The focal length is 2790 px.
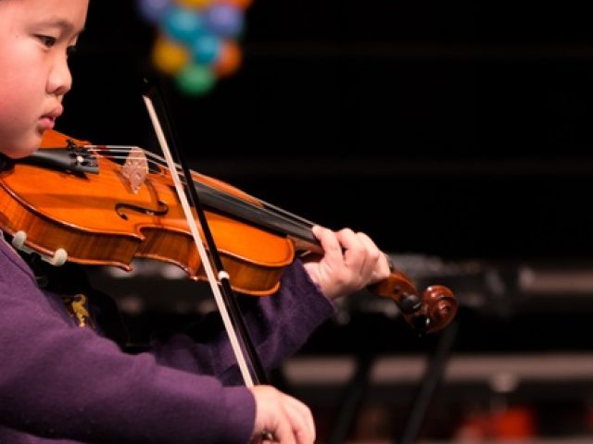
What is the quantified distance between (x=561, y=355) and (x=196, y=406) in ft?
22.0

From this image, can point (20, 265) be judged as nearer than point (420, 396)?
Yes

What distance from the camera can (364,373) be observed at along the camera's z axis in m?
6.62

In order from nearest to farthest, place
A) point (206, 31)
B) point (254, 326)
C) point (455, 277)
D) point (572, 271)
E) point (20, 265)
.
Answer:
point (20, 265)
point (254, 326)
point (455, 277)
point (206, 31)
point (572, 271)

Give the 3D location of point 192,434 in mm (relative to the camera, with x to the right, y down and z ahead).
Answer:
(-85, 174, 2290)

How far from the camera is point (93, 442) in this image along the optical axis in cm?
229

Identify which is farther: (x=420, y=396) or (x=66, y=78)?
(x=420, y=396)

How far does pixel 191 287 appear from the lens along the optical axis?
19.6 ft

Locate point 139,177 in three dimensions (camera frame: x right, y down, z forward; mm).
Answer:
(-186, -53, 3304)

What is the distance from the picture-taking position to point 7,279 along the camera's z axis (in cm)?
263

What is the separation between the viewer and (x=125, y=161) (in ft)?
11.1

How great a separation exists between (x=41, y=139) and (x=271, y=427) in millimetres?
599

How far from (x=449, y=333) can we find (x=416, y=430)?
0.34 m

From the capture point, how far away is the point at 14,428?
2.32m

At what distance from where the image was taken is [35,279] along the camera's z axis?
2.84 m

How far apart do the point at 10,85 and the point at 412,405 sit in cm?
398

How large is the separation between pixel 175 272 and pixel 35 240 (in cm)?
309

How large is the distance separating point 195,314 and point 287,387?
4.06ft

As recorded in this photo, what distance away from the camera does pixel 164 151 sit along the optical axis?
2.85 m

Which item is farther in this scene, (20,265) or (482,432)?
(482,432)

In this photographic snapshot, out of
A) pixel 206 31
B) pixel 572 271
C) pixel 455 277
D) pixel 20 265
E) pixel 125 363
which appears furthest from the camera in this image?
pixel 572 271

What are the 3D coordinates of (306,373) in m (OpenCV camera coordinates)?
(0.03, 0.43, 8.00)

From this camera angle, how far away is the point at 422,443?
323 inches
